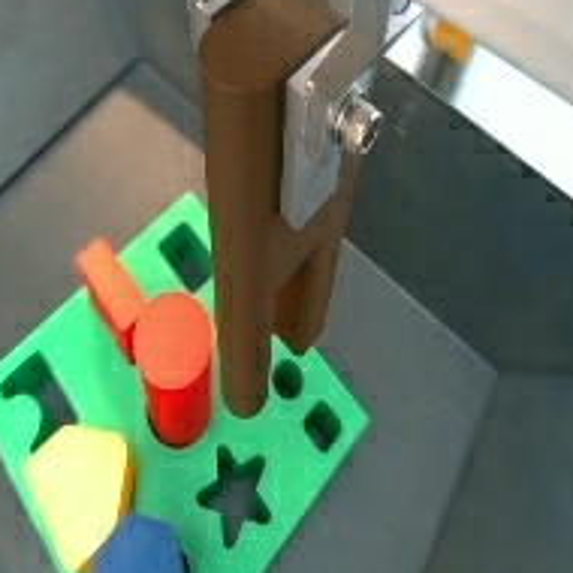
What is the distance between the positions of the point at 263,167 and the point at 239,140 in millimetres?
11

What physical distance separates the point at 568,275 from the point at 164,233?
1.148 feet

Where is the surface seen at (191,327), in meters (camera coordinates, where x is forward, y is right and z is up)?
(0.296, -0.060, -0.019)

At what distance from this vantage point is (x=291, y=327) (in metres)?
0.244

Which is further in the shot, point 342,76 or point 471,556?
point 471,556

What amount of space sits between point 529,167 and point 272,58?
338mm

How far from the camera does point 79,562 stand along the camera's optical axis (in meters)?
0.284

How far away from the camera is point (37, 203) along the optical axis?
1.566ft

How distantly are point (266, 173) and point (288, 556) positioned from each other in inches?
12.85

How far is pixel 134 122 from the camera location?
53.3 centimetres

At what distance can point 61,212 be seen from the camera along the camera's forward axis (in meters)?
0.478

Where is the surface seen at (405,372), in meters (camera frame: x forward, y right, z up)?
(0.475, 0.115, -0.062)

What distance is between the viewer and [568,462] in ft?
1.314

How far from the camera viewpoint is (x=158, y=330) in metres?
0.292

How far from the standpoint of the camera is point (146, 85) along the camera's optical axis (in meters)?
0.557

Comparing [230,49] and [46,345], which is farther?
[46,345]

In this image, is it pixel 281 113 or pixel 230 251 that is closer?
pixel 281 113

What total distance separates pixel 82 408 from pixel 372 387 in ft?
0.860

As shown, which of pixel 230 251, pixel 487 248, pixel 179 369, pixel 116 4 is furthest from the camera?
pixel 116 4

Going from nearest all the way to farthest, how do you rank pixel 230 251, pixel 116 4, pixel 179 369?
pixel 230 251 < pixel 179 369 < pixel 116 4

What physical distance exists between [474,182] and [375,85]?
0.108 m

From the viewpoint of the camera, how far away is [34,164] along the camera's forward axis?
494mm

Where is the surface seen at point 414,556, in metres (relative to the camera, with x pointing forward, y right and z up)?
(0.415, 0.107, -0.170)
